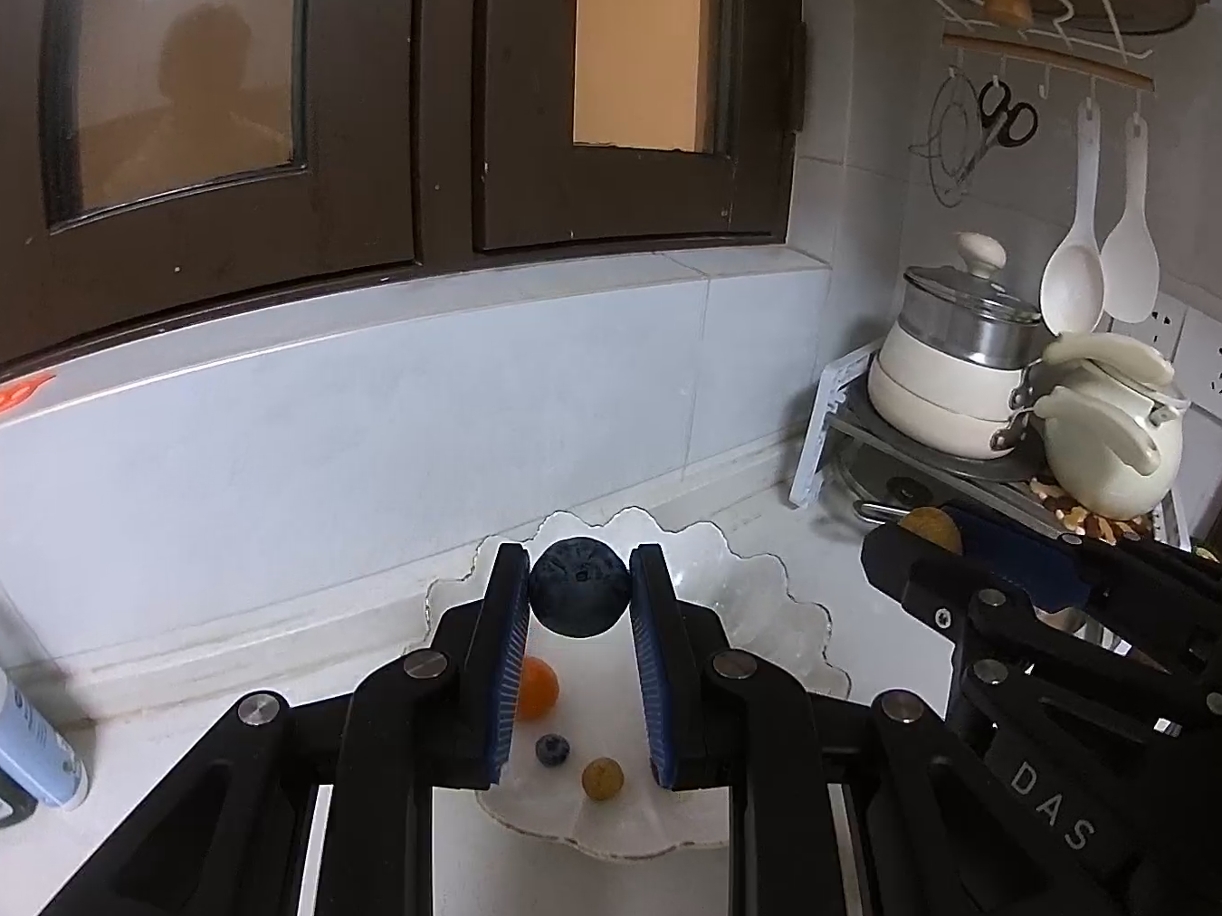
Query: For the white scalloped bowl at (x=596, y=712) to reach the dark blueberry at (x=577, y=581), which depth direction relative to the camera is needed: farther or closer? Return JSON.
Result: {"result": "closer"}
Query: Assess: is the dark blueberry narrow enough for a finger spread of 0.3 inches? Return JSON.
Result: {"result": false}
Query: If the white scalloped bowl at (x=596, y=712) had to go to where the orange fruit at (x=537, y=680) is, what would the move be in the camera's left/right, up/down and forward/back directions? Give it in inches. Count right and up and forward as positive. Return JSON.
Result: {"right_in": -1.6, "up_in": 1.3, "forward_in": -0.5}
